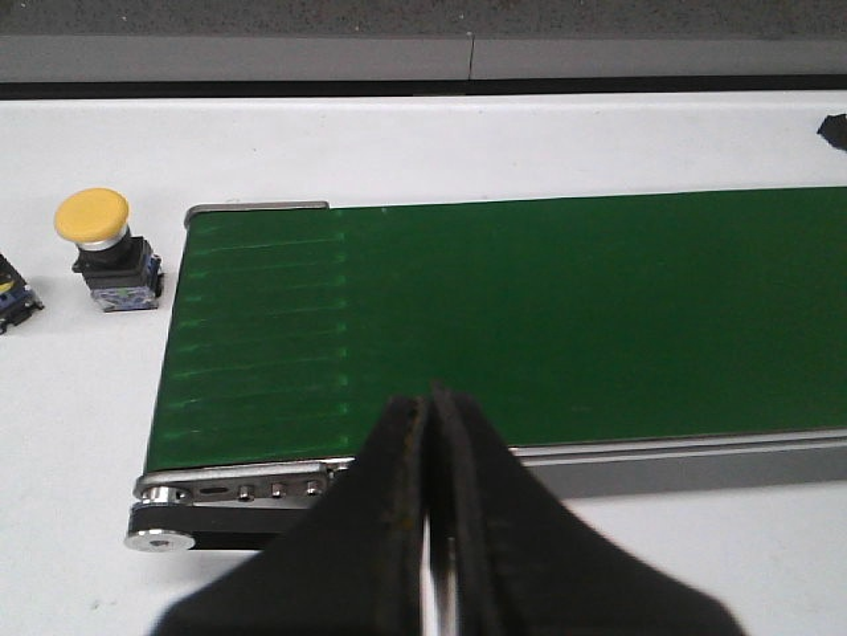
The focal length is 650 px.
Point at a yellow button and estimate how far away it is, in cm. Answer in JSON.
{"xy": [93, 215], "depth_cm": 35.5}
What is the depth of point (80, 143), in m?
0.494
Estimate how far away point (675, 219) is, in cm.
37.2
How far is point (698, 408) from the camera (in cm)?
30.2
